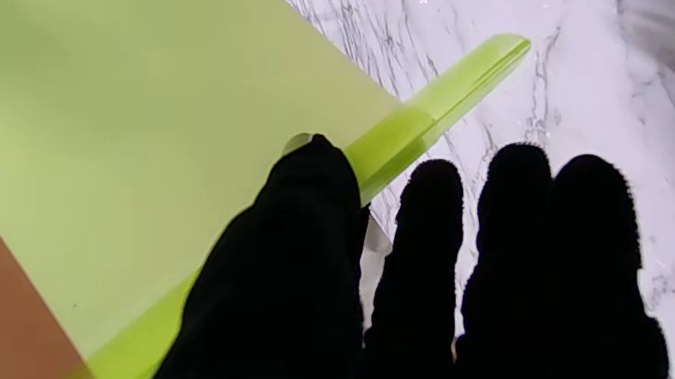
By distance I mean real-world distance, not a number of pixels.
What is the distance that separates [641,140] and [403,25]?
192 millimetres

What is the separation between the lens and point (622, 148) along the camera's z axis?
0.558 feet

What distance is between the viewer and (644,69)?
0.147 meters

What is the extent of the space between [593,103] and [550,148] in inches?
1.56

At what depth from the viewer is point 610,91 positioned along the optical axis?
0.543ft

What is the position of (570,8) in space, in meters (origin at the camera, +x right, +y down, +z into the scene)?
(0.088, -0.069, 0.168)

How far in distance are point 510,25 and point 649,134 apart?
8.2 centimetres

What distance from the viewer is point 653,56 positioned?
14.3 centimetres

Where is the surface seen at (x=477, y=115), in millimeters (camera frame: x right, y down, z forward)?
(82, -43, 266)

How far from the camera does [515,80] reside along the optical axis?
0.718 feet

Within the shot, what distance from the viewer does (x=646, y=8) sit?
13.9 centimetres

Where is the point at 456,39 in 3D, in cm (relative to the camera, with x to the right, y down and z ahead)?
(6.7, -8.4, 25.5)

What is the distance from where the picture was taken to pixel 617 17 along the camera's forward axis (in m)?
0.150

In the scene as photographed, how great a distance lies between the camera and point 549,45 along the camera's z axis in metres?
0.186

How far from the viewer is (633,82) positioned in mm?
154

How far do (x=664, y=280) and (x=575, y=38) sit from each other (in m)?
0.102
